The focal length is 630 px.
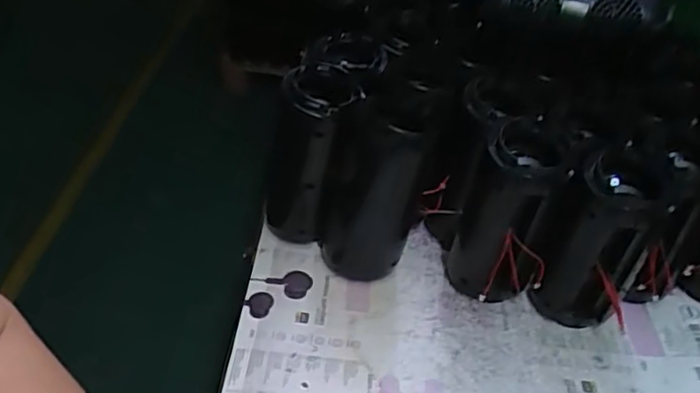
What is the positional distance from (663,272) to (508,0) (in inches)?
9.73

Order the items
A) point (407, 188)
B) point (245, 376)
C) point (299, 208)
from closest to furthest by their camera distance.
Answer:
point (245, 376)
point (407, 188)
point (299, 208)

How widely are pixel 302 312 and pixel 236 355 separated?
62mm

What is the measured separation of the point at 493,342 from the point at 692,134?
0.718 ft

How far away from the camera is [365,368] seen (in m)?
0.44

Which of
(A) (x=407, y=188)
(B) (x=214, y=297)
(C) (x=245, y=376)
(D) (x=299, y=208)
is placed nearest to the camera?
(C) (x=245, y=376)

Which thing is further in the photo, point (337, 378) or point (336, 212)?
point (336, 212)

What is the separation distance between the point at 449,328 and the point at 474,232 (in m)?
0.08

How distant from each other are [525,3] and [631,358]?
29.1cm

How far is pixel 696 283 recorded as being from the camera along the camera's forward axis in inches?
19.97

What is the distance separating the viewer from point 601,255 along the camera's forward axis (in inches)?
17.37

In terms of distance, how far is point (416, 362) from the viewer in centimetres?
45.4

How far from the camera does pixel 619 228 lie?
1.372 feet

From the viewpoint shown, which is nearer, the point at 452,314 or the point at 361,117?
the point at 361,117

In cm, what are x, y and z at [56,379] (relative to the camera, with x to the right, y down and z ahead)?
(-16.3, 10.2, 35.0)

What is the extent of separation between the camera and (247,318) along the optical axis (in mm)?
471

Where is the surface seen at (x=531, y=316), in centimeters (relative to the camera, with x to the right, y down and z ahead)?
(14.4, 9.5, 49.9)

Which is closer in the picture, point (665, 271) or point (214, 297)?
point (665, 271)

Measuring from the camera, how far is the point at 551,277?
469 millimetres

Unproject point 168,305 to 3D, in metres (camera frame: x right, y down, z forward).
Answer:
(-0.368, 0.222, 1.279)

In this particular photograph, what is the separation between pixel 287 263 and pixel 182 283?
0.78 meters

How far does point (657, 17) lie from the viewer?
0.50 m

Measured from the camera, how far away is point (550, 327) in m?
0.49
